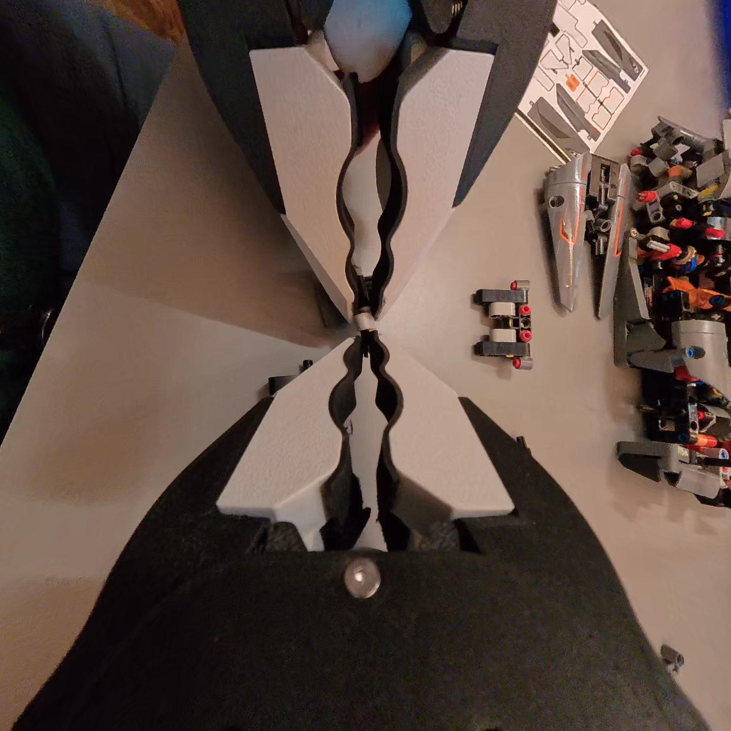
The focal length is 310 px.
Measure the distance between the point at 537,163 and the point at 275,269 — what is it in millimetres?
209

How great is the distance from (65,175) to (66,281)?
0.293ft

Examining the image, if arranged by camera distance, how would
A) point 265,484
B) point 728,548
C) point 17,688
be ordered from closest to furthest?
point 265,484 < point 17,688 < point 728,548

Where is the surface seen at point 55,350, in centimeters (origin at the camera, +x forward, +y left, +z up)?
(13.2, 13.4, 0.6)

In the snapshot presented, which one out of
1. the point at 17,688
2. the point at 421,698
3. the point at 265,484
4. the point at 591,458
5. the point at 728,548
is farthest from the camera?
the point at 728,548

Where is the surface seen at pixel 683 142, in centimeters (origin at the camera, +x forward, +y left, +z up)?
(23.5, -24.4, 17.1)

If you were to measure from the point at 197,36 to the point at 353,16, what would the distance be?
0.043 m

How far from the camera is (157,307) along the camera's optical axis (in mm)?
146

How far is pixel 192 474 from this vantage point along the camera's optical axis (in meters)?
0.070

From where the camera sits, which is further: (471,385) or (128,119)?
(128,119)

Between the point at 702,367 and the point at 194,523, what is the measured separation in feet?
0.847

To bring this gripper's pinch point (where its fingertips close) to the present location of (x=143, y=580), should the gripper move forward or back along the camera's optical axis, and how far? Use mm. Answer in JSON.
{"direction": "back", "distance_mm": 100}

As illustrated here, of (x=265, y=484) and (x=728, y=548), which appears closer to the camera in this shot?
(x=265, y=484)

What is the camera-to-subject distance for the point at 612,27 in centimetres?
27.0

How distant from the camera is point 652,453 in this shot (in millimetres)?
188

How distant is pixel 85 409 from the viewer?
133 millimetres

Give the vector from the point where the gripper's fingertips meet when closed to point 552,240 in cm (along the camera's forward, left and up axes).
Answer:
(6.7, -13.3, 7.4)

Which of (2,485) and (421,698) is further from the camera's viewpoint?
(2,485)

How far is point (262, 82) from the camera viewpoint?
0.266ft

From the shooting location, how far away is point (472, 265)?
0.649 ft

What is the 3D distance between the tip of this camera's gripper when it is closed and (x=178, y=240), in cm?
10.5

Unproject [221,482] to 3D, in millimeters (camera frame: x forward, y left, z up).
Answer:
(68, 32, -26)

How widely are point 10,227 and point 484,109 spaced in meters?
0.178

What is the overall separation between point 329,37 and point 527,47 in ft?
0.183

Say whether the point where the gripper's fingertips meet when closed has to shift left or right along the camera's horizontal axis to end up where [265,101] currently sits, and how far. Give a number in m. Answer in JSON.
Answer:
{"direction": "left", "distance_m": 0.028}

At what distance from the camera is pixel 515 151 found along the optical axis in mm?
221

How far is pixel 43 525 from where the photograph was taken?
123 millimetres
